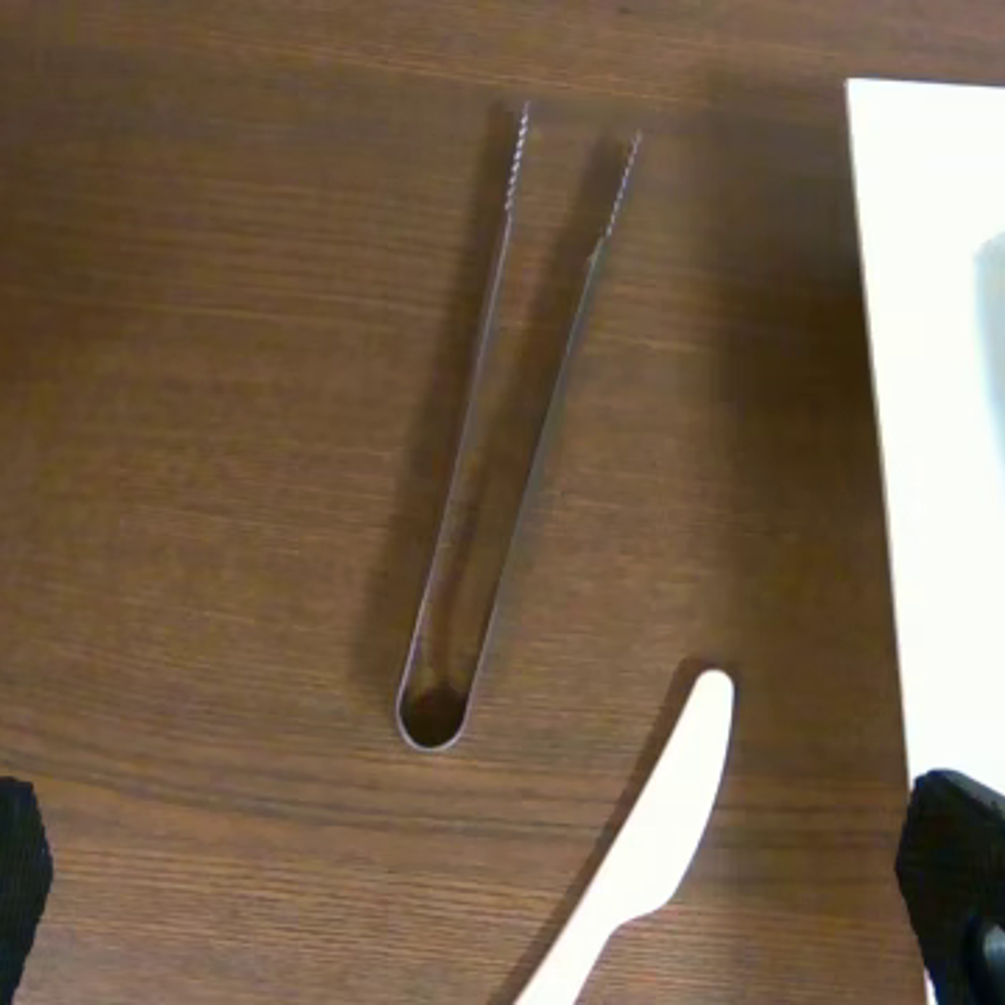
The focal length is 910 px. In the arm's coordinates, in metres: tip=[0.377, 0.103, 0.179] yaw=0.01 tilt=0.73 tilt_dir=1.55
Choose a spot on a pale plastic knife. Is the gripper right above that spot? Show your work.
Pale plastic knife: at (649, 861)
Spot straight below the gripper: (461, 782)
Offset right in the image ≈ 0.057 m
Offset up in the image ≈ -0.023 m
Image right, in the arm's axes = (cos(yaw), sin(yaw)) = (cos(0.01), sin(0.01)) = (1.000, 0.010)
Image up, in the arm's axes = (-sin(yaw), cos(yaw)) = (-0.010, 1.000)
Move = offset right * image right + offset up * image up = 0.057 * (1.000, 0.010) + (-0.023) * (-0.010, 1.000) = (0.057, -0.022) m
New position = tip + move = (0.377, 0.103) + (0.057, -0.022) = (0.434, 0.081) m
Distance to move = sqrt(0.057^2 + (-0.022)^2) = 0.061 m
Lined up (within 0.02 m)? 0.061 >= 0.02, so no
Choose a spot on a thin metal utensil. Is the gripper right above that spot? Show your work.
Thin metal utensil: at (436, 707)
Spot straight below the gripper: (461, 782)
Offset right in the image ≈ -0.008 m
Offset up in the image ≈ 0.023 m
Image right, in the arm's axes = (cos(yaw), sin(yaw)) = (cos(0.01), sin(0.01)) = (1.000, 0.010)
Image up, in the arm's axes = (-sin(yaw), cos(yaw)) = (-0.010, 1.000)
Move = offset right * image right + offset up * image up = -0.008 * (1.000, 0.010) + 0.023 * (-0.010, 1.000) = (-0.008, 0.023) m
New position = tip + move = (0.377, 0.103) + (-0.008, 0.023) = (0.369, 0.126) m
Distance to move = sqrt((-0.008)^2 + 0.023^2) = 0.024 m
Lined up (within 0.02 m)? 0.024 >= 0.02, so no
